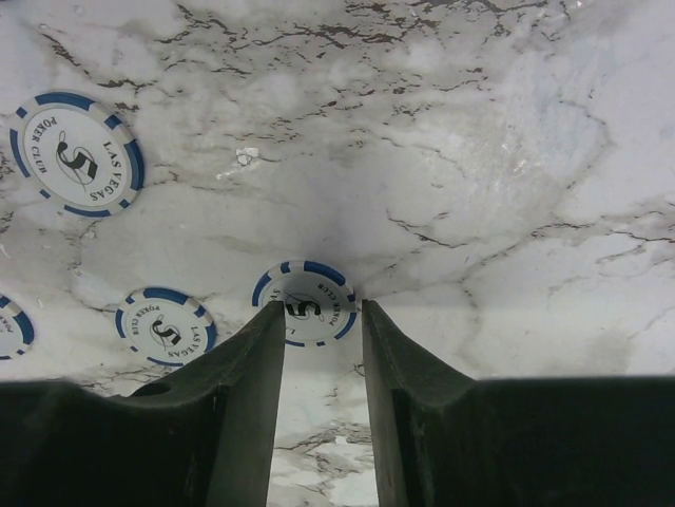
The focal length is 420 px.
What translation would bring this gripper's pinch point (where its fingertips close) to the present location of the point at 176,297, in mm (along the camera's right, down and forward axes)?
(-57, -4, 10)

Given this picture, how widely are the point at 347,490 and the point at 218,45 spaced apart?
225 mm

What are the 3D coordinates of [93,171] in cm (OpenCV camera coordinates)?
(-8.1, -2.7, 13.4)

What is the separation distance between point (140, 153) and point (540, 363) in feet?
0.563

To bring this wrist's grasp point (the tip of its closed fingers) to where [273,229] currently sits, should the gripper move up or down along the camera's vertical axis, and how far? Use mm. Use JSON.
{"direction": "up", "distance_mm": 29}

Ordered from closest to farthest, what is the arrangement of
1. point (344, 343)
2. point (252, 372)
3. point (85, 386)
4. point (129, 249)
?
point (252, 372) < point (129, 249) < point (344, 343) < point (85, 386)

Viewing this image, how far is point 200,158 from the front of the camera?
13.1cm

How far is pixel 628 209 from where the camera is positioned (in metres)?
0.134

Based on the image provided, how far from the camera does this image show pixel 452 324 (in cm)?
16.3

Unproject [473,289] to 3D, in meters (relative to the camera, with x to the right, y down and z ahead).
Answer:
(0.049, 0.013, 0.154)

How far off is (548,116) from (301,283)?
0.098m

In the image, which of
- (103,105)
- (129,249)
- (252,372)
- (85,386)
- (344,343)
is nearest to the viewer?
(252,372)

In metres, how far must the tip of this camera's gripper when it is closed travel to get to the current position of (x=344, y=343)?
0.028

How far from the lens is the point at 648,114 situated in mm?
119

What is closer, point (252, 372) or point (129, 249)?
point (252, 372)

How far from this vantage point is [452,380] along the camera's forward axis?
7.7 centimetres

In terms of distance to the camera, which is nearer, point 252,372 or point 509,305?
point 252,372

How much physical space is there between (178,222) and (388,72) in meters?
0.085

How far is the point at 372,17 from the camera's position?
108mm

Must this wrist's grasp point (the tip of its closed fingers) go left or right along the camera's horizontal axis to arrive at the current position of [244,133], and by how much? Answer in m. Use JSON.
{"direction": "left", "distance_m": 0.023}

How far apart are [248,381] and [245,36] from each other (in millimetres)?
90

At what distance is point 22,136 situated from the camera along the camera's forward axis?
12.9cm

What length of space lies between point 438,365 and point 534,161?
0.077 m

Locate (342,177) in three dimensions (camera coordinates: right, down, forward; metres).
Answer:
(0.001, -0.025, 0.133)

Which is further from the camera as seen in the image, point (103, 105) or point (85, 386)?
point (85, 386)

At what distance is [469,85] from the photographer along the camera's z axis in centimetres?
11.6

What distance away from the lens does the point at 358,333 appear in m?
0.167
